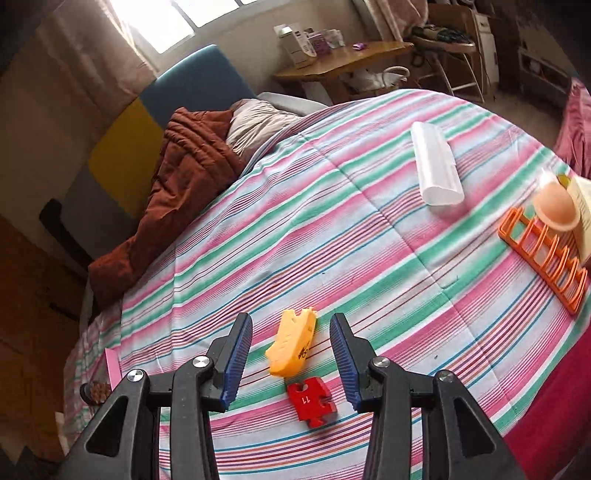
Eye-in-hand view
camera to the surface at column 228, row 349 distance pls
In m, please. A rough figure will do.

I'd say 0.09 metres.

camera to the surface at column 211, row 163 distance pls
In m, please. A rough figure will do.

I'd say 0.42 metres.

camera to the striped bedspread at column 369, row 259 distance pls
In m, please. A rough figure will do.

I'd say 0.23 metres.

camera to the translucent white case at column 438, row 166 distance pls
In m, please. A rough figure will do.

I'd say 0.21 metres.

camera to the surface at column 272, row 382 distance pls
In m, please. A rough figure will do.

I'd say 0.20 metres.

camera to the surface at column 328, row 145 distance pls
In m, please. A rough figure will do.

I'd say 0.35 metres.

